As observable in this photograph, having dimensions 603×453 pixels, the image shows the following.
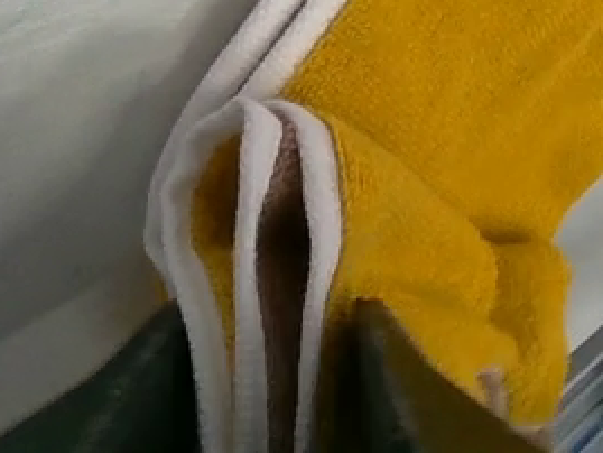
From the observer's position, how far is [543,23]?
0.182 metres

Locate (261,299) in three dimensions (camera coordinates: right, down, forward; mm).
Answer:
(-6, 10, 128)

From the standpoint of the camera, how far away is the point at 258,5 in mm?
145

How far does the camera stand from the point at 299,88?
151mm

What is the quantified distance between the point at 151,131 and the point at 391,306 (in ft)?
0.170

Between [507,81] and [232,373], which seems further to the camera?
[507,81]

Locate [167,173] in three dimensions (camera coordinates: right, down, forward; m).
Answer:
(-0.022, -0.009, 0.144)

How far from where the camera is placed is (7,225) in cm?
13.9

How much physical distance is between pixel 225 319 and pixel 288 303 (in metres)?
0.010

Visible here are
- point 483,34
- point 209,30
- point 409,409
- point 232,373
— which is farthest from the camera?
point 483,34

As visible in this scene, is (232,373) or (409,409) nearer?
(409,409)

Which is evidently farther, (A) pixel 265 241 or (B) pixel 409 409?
(A) pixel 265 241

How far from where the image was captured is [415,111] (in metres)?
0.173

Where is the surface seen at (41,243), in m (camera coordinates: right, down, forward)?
(-0.043, 0.003, 0.146)

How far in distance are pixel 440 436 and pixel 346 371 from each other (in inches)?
1.83

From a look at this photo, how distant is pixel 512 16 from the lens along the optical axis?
0.176m

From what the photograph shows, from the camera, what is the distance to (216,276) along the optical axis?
13.0cm

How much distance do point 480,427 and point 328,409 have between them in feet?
0.137

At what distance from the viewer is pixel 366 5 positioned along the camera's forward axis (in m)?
0.151

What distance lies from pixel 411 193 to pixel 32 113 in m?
0.068

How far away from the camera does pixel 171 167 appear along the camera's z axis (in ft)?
0.463

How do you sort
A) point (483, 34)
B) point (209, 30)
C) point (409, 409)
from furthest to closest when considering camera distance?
point (483, 34) > point (209, 30) > point (409, 409)
